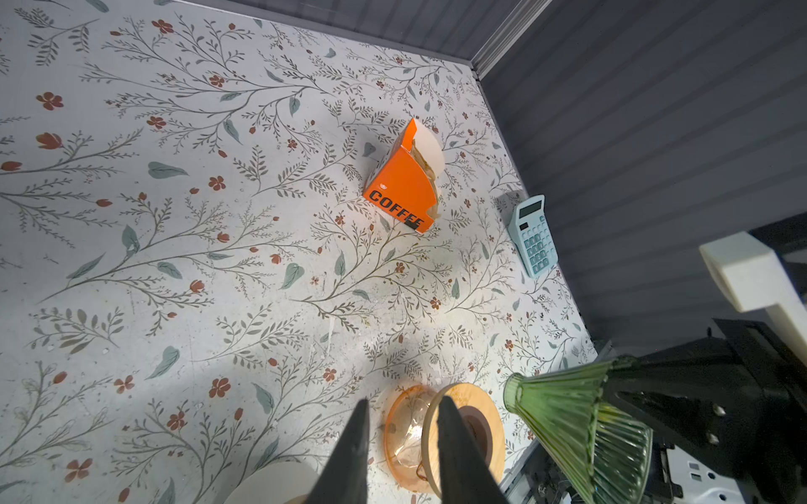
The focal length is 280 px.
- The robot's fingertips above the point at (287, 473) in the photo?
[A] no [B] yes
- B
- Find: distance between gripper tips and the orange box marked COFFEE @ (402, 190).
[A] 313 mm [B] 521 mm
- A
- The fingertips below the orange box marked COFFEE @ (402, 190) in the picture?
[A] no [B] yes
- B
